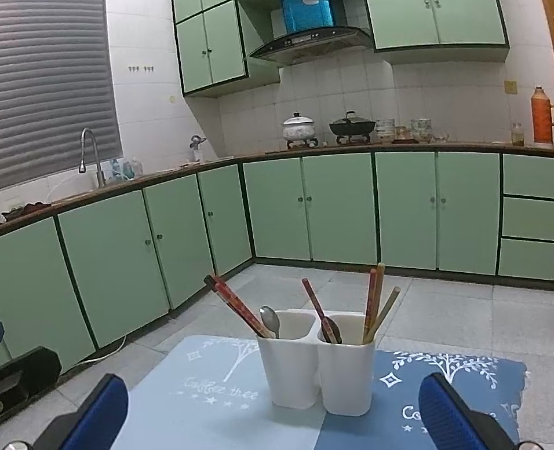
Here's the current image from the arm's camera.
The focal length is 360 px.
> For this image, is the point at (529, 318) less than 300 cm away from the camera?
yep
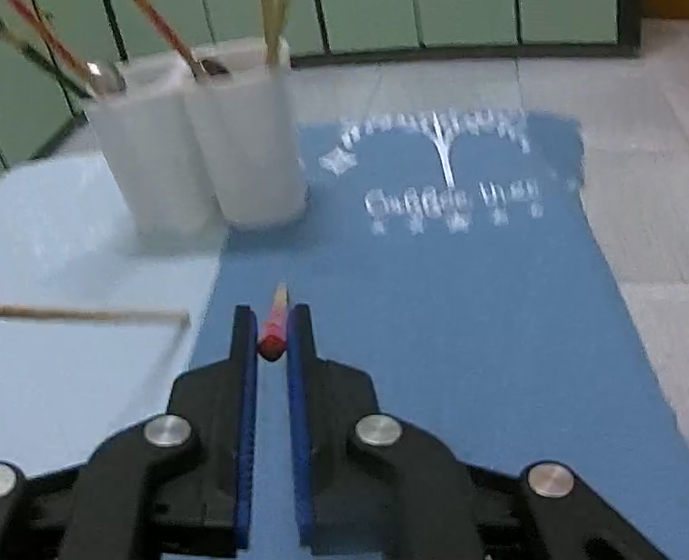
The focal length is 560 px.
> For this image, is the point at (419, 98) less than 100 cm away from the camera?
nope
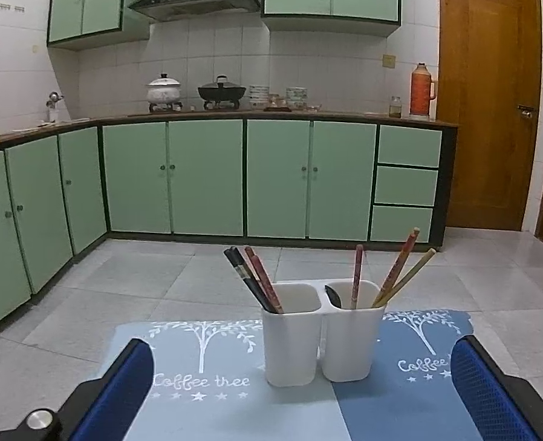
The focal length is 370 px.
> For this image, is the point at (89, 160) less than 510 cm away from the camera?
yep
